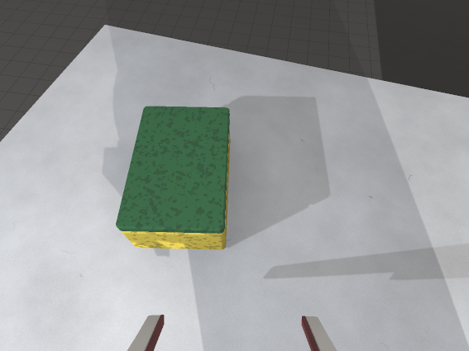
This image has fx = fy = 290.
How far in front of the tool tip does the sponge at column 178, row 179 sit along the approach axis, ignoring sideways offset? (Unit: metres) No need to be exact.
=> 0.04 metres.
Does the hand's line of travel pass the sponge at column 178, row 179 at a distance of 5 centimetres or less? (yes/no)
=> No.
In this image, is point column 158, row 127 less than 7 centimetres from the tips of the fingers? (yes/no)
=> No.
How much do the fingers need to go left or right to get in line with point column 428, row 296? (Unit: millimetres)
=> Right 119 millimetres.
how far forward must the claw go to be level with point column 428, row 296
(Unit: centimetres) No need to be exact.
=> 3 centimetres.
